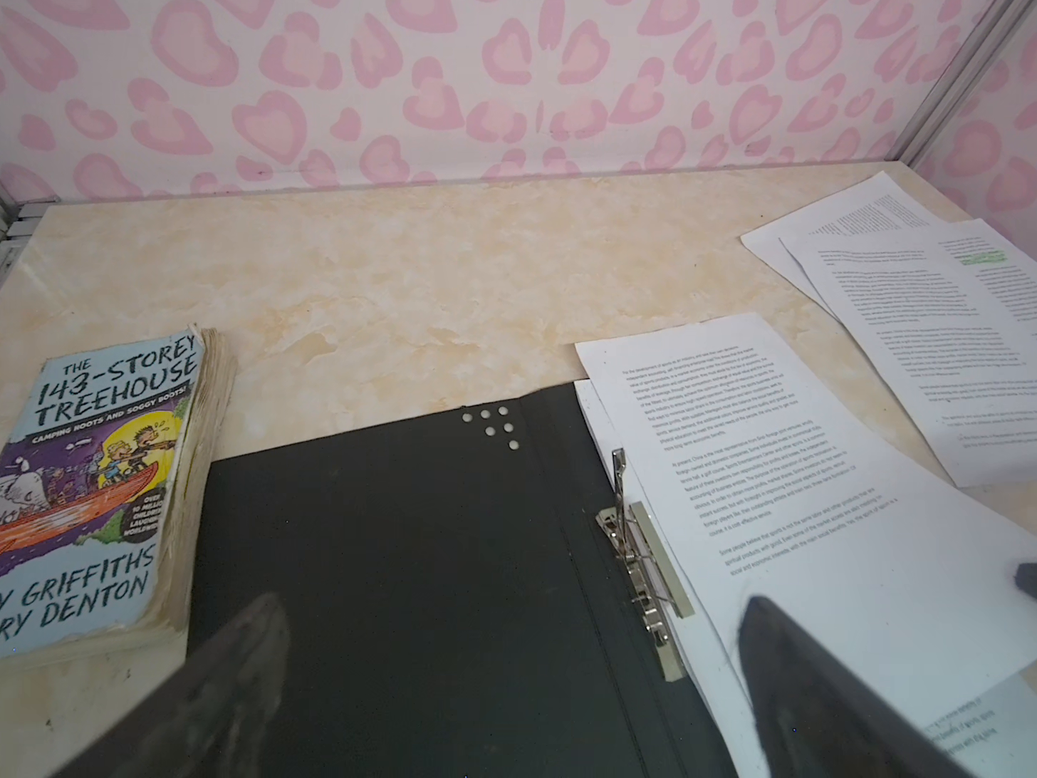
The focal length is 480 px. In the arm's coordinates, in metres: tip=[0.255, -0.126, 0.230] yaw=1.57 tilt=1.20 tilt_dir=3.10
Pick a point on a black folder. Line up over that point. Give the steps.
Black folder: at (471, 648)
Spot straight below the gripper: (465, 742)
Gap right in the image ≈ 0.002 m
Gap up in the image ≈ 0.041 m
Image right, in the arm's axes = (cos(yaw), sin(yaw)) = (cos(1.57), sin(1.57)) = (0.001, 1.000)
Image up, in the arm's axes = (-sin(yaw), cos(yaw)) = (-1.000, 0.001)
Move = gap right × image right + gap up × image up = 0.002 × (0.001, 1.000) + 0.041 × (-1.000, 0.001) = (-0.041, 0.002) m
Target = tip + move = (0.255, -0.126) + (-0.041, 0.002) = (0.214, -0.124) m
Distance to move = √((-0.041)² + 0.002²) = 0.041 m
Lined up before moving (within 0.02 m)? 0.041 ≥ 0.02, so no
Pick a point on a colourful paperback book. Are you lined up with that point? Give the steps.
Colourful paperback book: at (67, 574)
Spot straight below the gripper: (465, 742)
Gap right in the image ≈ -0.224 m
Gap up in the image ≈ 0.069 m
Image right, in the arm's axes = (cos(yaw), sin(yaw)) = (cos(1.57), sin(1.57)) = (0.001, 1.000)
Image up, in the arm's axes = (-sin(yaw), cos(yaw)) = (-1.000, 0.001)
Move = gap right × image right + gap up × image up = -0.224 × (0.001, 1.000) + 0.069 × (-1.000, 0.001) = (-0.069, -0.224) m
Target = tip + move = (0.255, -0.126) + (-0.069, -0.224) = (0.186, -0.350) m
Distance to move = √((-0.069)² + (-0.224)²) = 0.234 m
Lined up (within 0.02 m)? 0.234 ≥ 0.02, so no
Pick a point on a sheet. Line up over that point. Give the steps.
Sheet: at (798, 515)
Spot straight below the gripper: (465, 742)
Gap right in the image ≈ 0.241 m
Gap up in the image ≈ 0.122 m
Image right, in the arm's axes = (cos(yaw), sin(yaw)) = (cos(1.57), sin(1.57)) = (0.001, 1.000)
Image up, in the arm's axes = (-sin(yaw), cos(yaw)) = (-1.000, 0.001)
Move = gap right × image right + gap up × image up = 0.241 × (0.001, 1.000) + 0.122 × (-1.000, 0.001) = (-0.122, 0.241) m
Target = tip + move = (0.255, -0.126) + (-0.122, 0.241) = (0.133, 0.115) m
Distance to move = √((-0.122)² + 0.241²) = 0.270 m
Lined up before moving (within 0.02 m)? 0.270 ≥ 0.02, so no
